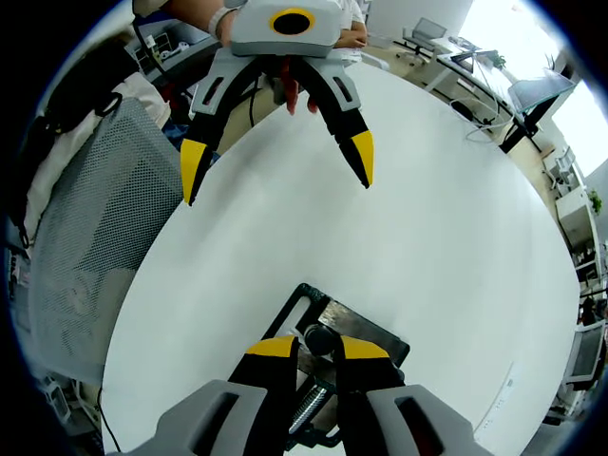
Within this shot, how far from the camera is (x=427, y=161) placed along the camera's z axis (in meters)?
0.25

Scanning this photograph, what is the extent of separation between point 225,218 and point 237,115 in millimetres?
1431

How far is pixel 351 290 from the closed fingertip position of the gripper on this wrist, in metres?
0.08

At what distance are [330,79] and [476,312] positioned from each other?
1.022ft

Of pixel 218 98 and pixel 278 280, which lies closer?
pixel 218 98

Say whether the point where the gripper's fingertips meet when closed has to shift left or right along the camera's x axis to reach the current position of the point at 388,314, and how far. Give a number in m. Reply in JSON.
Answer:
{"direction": "right", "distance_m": 0.074}

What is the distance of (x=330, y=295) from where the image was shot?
7.61 inches

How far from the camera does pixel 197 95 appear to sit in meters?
0.10

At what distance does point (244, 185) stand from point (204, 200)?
0.05 meters

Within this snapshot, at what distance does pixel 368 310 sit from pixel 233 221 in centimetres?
17.3

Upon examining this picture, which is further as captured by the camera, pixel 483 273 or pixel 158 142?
pixel 483 273

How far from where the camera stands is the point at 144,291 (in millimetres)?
182

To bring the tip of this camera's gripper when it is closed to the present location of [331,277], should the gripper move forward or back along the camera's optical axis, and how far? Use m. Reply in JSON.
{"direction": "forward", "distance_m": 0.073}

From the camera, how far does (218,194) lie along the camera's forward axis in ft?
0.73

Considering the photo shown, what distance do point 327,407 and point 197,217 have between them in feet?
0.81

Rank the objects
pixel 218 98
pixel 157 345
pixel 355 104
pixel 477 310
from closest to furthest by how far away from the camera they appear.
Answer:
pixel 218 98
pixel 355 104
pixel 157 345
pixel 477 310

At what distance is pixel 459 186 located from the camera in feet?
0.81

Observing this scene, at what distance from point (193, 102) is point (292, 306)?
7.87 inches

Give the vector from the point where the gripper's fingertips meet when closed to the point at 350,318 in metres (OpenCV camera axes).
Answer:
(0.025, 0.000, 0.022)

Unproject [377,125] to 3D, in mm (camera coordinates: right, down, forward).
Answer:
(103, -182, 269)

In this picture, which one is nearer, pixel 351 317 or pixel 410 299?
pixel 351 317

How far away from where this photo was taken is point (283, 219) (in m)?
0.21

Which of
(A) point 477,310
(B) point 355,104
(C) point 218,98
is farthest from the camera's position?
(A) point 477,310

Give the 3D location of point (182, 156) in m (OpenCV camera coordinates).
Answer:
(-0.100, -0.065, 0.121)

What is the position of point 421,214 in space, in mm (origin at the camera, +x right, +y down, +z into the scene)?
(137, -33, 226)

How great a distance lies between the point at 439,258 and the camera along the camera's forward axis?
0.688 feet

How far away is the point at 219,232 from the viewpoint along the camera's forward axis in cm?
20.8
